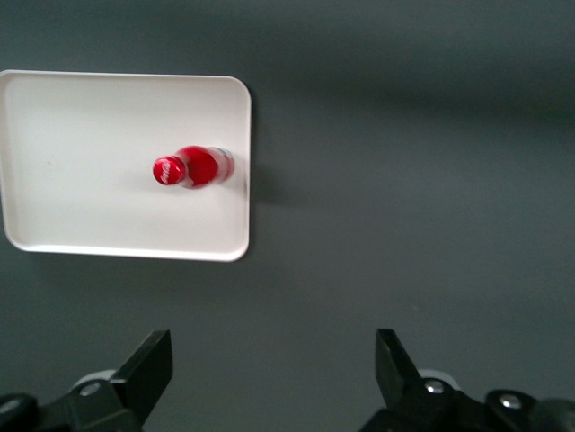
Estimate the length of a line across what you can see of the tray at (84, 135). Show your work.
Actual span ≈ 25.6 cm
Edges: (121, 255), (126, 75)
Span in pixels = √((126 − 121)² + (255 − 75)²) = 180 px
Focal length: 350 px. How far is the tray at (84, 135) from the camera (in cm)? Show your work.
Distance from the camera = focal length × actual span / span in pixels = 350 × 25.6 / 180 = 49.8 cm
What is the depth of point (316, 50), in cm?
46.4
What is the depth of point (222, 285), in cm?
51.7
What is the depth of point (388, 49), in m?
0.46
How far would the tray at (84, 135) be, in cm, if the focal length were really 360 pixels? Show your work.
Distance from the camera = focal length × actual span / span in pixels = 360 × 25.6 / 180 = 51.2 cm
